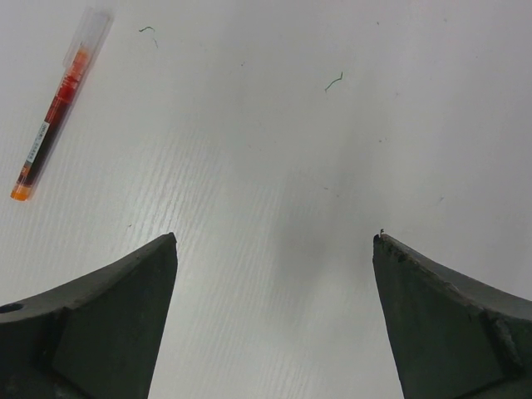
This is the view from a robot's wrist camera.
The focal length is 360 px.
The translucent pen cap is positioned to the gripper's left.
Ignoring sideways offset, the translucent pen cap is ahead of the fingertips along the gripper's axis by 17 cm.
